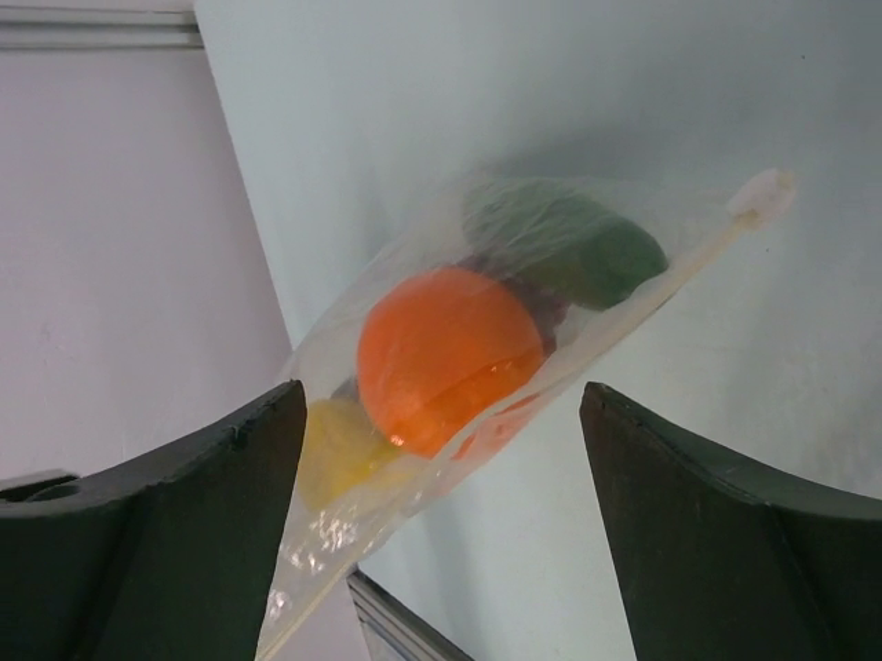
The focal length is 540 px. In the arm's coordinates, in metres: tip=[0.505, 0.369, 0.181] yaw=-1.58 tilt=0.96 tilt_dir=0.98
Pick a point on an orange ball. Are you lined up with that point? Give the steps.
Orange ball: at (476, 361)
Going straight down, the gripper lands at: (716, 270)
Gap right in the image ≈ -0.036 m
Gap up in the image ≈ -0.020 m
Image right, in the arm's axes = (cos(yaw), sin(yaw)) = (cos(-1.58), sin(-1.58)) = (-0.009, -1.000)
Image up, in the arm's axes = (-sin(yaw), cos(yaw)) = (1.000, -0.009)
Move = gap right × image right + gap up × image up = -0.036 × (-0.009, -1.000) + (-0.020) × (1.000, -0.009) = (-0.020, 0.036) m
Goal = tip + move = (0.505, 0.369) + (-0.020, 0.036) = (0.485, 0.405) m
Length of the move = √((-0.020)² + 0.036²) = 0.041 m
Lined up (within 0.02 m)? 0.041 ≥ 0.02, so no
